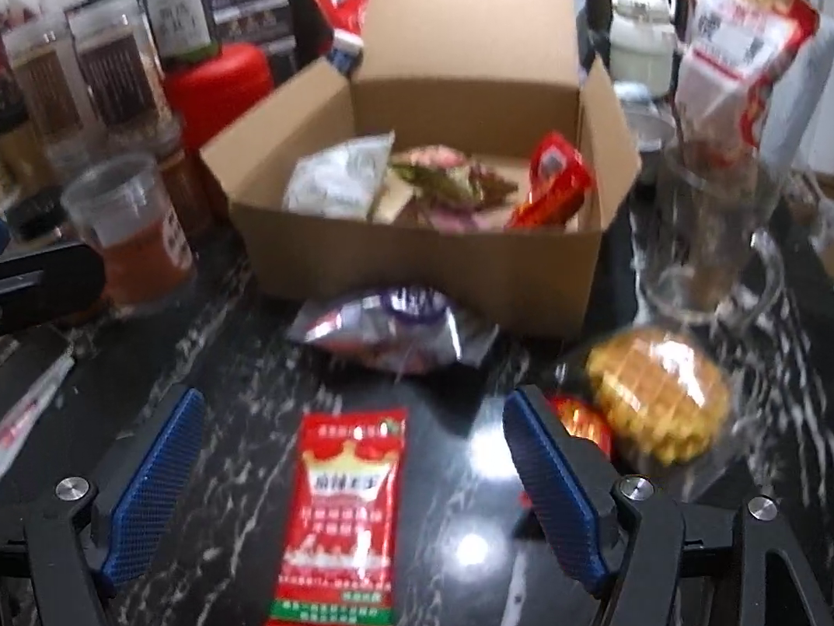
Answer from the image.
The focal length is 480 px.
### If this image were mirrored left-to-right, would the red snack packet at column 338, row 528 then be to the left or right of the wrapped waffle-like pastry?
right

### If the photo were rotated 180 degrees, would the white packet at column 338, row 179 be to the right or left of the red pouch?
right

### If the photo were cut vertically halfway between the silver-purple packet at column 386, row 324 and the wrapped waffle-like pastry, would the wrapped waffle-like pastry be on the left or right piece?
right

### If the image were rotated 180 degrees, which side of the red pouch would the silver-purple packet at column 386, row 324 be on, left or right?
right

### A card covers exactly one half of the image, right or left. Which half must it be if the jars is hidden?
left

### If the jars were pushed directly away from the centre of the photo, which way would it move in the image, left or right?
left

